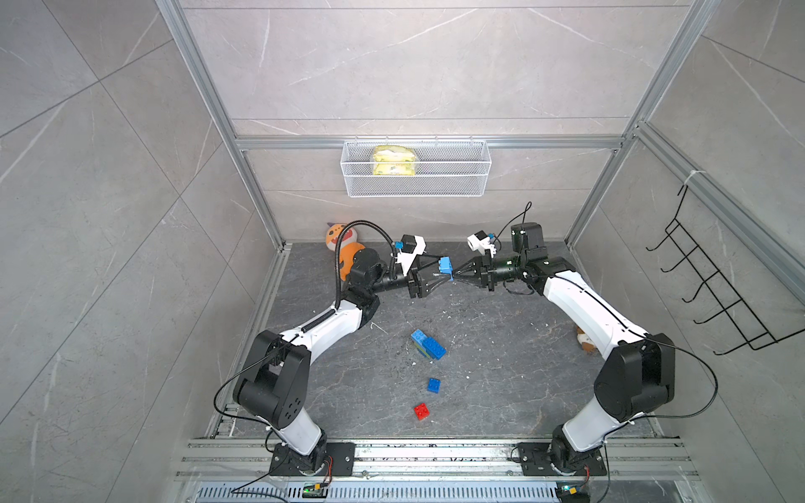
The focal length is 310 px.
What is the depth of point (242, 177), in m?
1.005
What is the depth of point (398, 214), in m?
1.168
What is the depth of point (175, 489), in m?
0.722
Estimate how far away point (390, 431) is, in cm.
79.5
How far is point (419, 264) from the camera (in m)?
0.760
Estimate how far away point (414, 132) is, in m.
0.928
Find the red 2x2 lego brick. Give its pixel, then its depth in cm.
(421, 410), 81.2 cm
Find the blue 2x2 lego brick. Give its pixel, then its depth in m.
(434, 385), 0.850 m
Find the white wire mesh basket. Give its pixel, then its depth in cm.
(386, 169), 88.3 cm
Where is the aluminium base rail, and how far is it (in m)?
(198, 459), 0.771 m
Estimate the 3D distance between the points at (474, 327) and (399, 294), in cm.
27.5
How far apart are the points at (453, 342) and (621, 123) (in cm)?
82.8
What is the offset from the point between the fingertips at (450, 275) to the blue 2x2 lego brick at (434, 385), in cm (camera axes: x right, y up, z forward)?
-3.2, -30.9, 10.0
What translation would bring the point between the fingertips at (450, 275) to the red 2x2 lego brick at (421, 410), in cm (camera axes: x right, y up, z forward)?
-6.7, -36.2, 6.2
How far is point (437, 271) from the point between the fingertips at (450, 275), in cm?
5.9
